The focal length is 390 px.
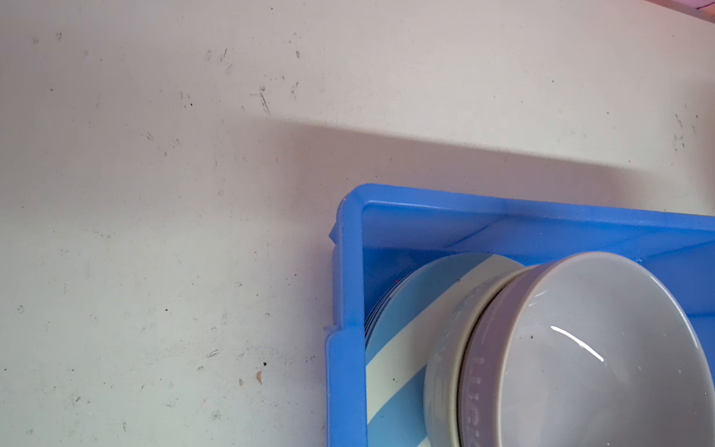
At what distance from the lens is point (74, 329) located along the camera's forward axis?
251mm

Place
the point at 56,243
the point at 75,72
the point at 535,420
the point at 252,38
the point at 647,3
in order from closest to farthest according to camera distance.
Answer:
the point at 535,420 < the point at 56,243 < the point at 75,72 < the point at 252,38 < the point at 647,3

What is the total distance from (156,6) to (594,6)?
0.471 m

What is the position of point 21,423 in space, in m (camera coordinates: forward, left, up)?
(0.231, 0.197, -0.111)

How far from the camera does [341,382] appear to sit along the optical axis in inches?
7.54

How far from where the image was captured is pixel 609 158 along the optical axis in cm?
42.2

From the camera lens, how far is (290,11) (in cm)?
35.3

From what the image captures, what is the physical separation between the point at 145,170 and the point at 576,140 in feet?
1.340

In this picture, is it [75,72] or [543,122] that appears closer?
[75,72]

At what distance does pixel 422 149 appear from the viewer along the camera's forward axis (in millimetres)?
356

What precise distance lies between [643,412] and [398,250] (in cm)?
19.0

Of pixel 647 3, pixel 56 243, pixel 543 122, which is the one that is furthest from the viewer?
pixel 647 3

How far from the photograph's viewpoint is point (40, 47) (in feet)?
0.953

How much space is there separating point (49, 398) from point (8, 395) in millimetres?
20

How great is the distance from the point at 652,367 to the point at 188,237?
0.310 metres

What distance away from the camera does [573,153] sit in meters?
0.408

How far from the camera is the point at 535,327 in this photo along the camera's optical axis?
0.229 m

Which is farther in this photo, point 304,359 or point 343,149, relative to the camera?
point 343,149

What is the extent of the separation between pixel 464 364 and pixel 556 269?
6.3 cm

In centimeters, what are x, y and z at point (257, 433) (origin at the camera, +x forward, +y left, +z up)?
(26.1, 6.9, -13.7)

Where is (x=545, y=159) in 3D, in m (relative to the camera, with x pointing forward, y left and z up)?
(0.395, -0.195, 0.061)

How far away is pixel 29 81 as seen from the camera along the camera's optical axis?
0.283m
